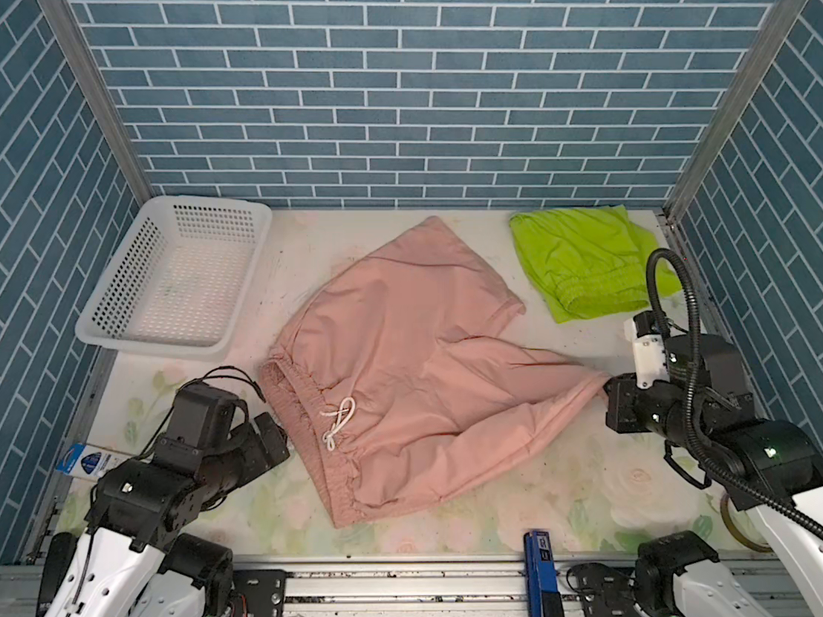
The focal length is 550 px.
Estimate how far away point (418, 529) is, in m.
0.82
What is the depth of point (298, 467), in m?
0.88
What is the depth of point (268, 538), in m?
0.81
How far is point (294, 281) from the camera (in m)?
1.12
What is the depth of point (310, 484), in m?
0.86
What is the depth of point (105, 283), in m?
1.00
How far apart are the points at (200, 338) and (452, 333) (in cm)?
47.9
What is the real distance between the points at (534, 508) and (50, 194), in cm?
93.7
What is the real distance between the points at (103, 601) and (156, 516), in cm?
7.1
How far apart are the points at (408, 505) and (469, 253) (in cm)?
55.0
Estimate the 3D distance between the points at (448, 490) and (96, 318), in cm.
66.7
